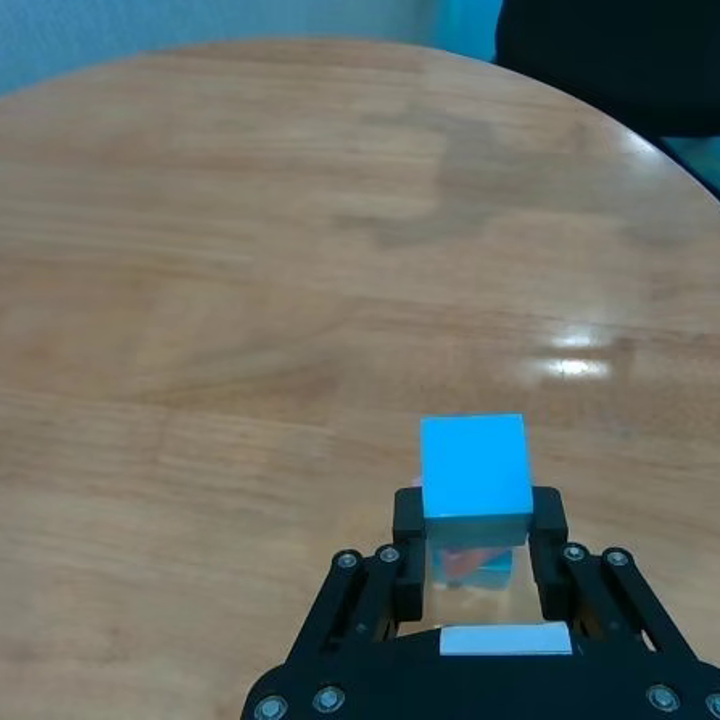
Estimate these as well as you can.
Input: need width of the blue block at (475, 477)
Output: around 2.8 cm
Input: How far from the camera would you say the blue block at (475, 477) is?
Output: around 16.7 cm
